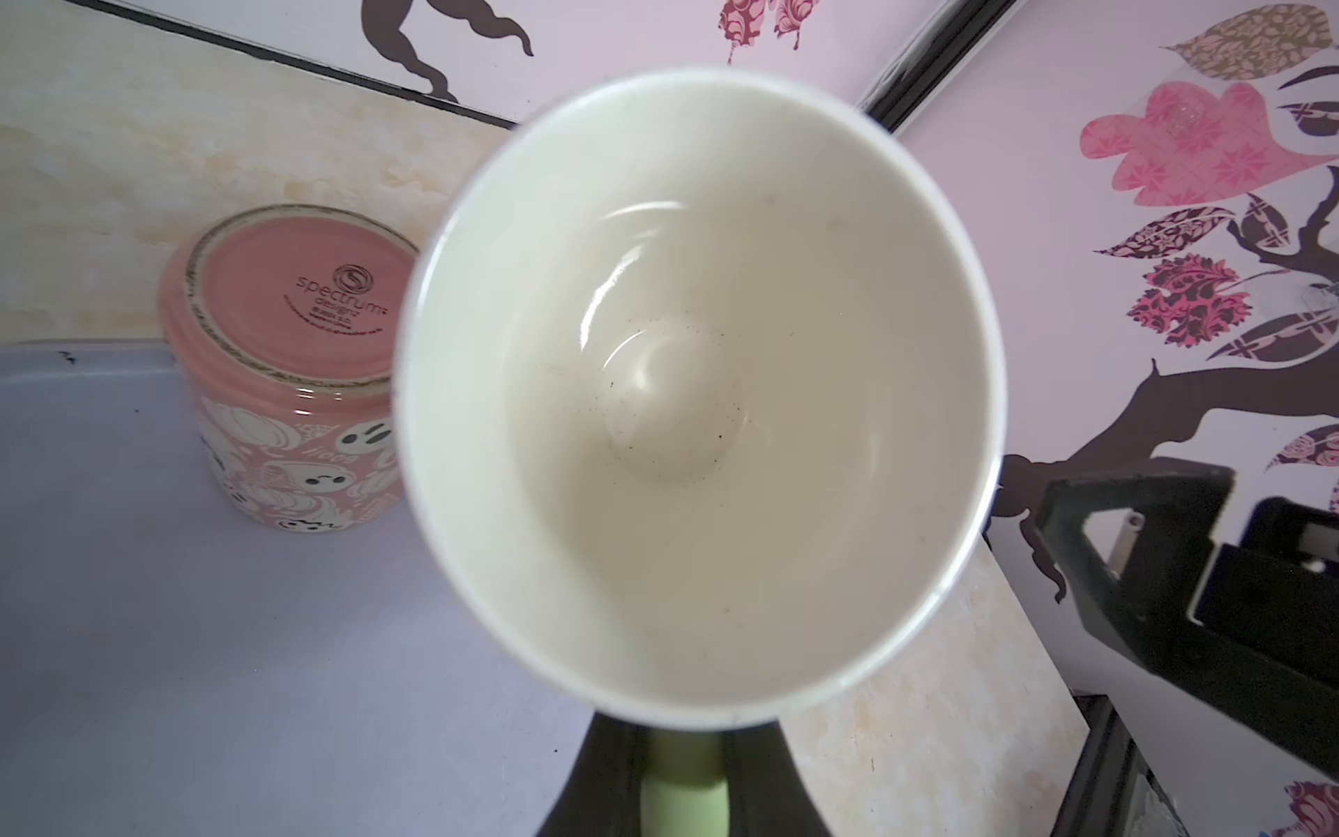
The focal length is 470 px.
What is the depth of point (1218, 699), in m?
0.147
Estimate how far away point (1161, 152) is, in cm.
49.5
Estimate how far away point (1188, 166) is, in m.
0.481
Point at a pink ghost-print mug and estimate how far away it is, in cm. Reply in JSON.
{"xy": [281, 291], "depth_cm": 15.1}
